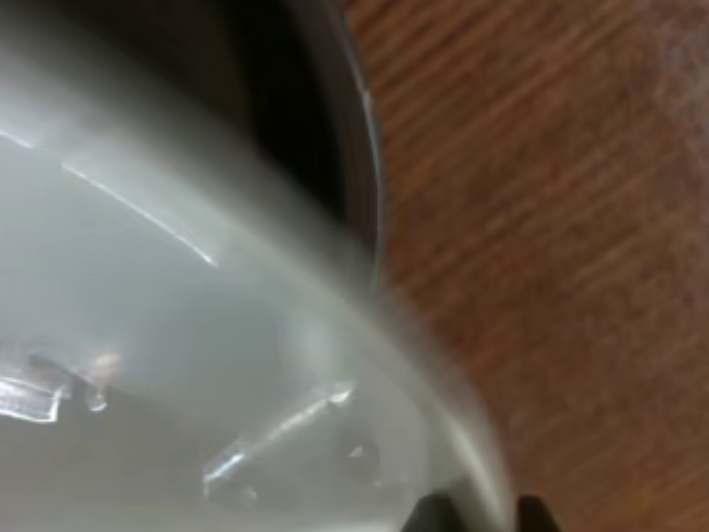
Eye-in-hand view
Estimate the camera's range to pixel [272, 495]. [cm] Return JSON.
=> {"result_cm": 11.0}
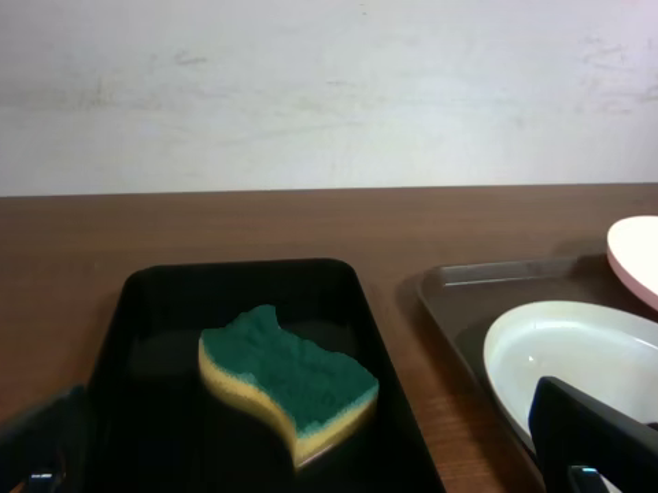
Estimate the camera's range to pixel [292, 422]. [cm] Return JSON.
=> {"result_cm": 25.8}
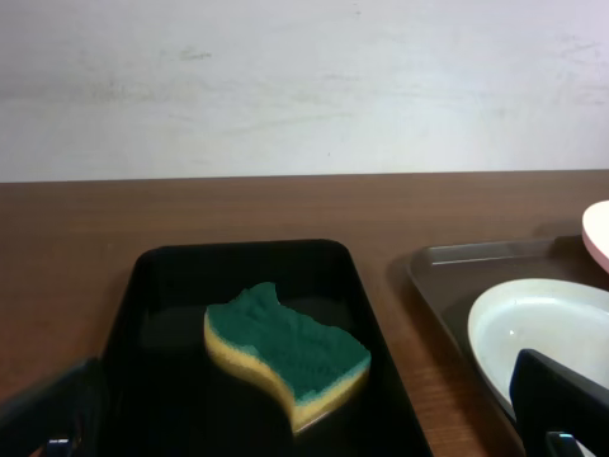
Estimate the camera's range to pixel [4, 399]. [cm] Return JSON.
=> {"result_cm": 28.6}
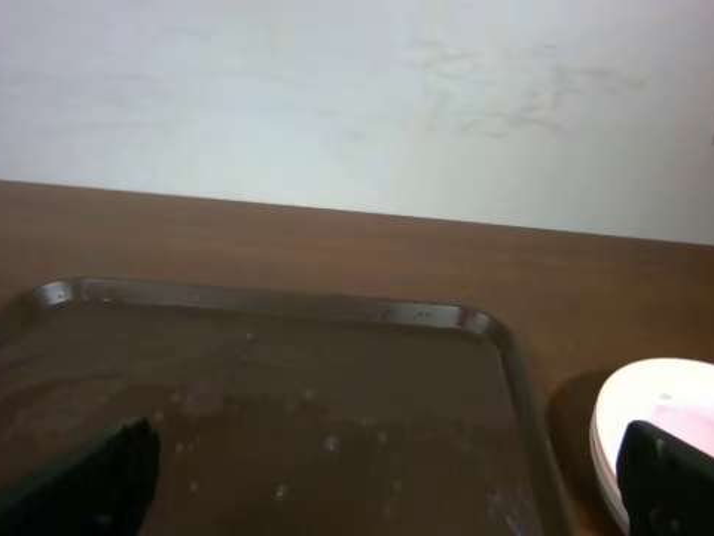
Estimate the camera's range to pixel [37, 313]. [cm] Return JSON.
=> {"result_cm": 41.4}
